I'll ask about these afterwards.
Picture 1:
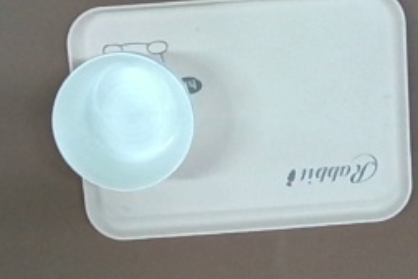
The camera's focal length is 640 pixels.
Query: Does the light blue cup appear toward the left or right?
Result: Left.
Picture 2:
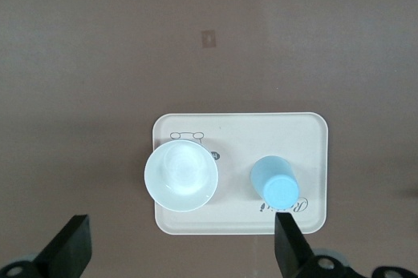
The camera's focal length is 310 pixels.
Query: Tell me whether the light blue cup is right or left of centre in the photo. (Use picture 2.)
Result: Right.
